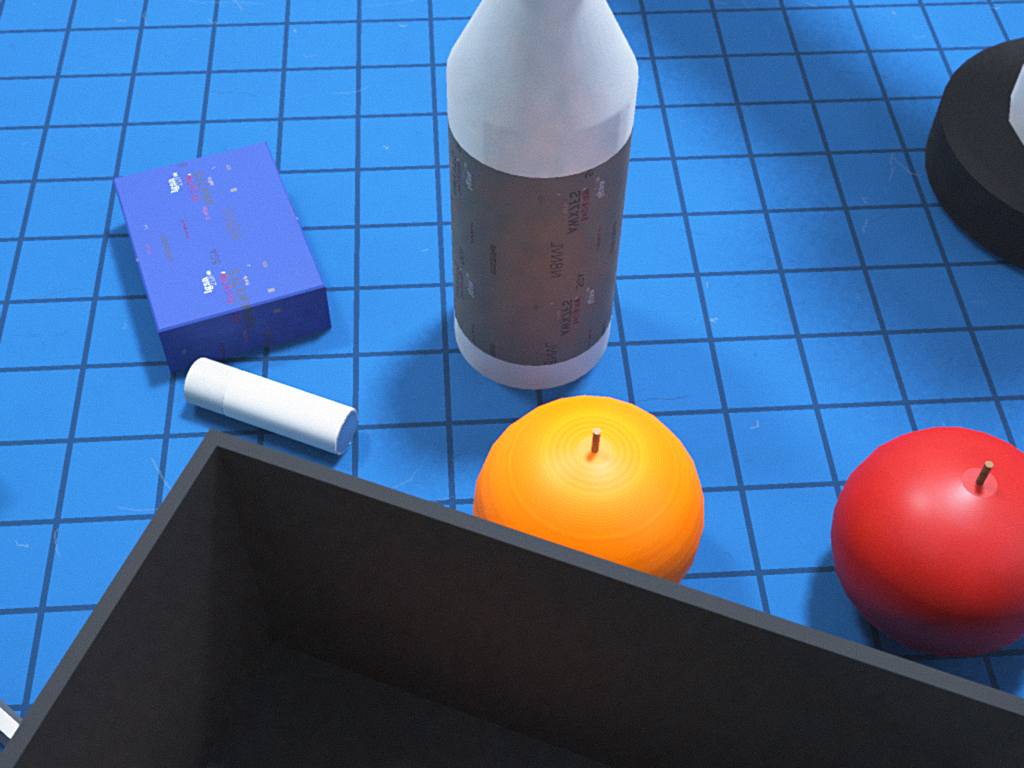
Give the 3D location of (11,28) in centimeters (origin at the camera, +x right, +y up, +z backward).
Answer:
(-24.9, 17.7, -65.1)

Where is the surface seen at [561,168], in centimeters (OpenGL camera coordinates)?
(1.6, 7.0, -42.4)

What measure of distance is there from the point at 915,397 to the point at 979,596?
0.132m

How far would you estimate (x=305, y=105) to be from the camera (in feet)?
2.029

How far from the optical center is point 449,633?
38.8 cm

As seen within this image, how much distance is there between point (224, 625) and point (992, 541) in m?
0.235

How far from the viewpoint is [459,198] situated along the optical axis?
0.457 metres

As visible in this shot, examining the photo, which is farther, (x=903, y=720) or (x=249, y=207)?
(x=249, y=207)

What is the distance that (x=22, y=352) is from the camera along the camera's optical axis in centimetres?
52.5

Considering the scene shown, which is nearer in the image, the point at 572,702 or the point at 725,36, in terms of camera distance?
the point at 572,702

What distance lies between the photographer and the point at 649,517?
1.334ft

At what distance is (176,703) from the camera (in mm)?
378

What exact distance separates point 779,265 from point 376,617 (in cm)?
25.5

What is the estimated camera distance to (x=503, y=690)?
0.405 meters

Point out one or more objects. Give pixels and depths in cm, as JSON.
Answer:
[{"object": "box", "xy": [222, 256], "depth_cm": 52.2}]

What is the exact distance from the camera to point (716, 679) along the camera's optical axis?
35.0 centimetres

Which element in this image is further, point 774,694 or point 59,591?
point 59,591

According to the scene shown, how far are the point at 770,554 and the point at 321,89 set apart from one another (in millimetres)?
314
